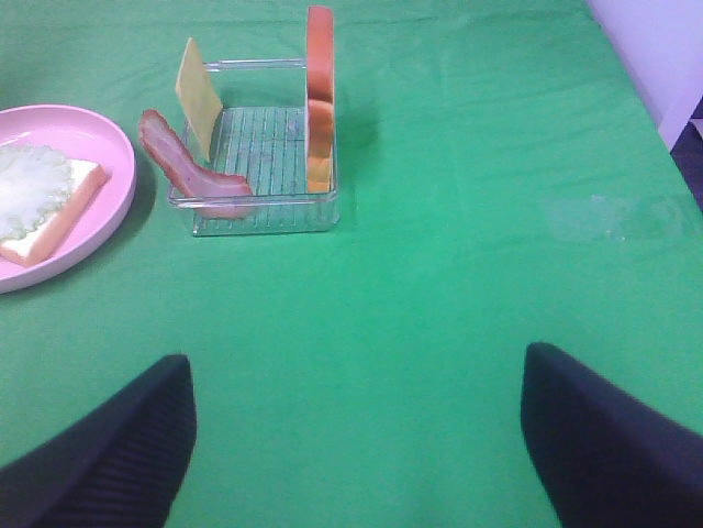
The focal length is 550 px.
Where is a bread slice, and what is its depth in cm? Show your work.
Location: (35, 248)
Edge pixels: (15, 262), (96, 164)
Apparent size = √((96 - 15)² + (262 - 164)²) = 127 px
Actual size ≈ 10.6 cm
Distance = focal length · actual size / apparent size = 550 · 10.6 / 127 = 45.9 cm
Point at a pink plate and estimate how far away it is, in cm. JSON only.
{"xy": [84, 134], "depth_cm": 52.2}
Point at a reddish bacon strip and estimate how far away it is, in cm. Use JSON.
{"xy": [199, 182], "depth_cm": 44.7}
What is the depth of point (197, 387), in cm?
37.2
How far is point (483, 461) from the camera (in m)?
0.34
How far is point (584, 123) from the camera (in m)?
0.55
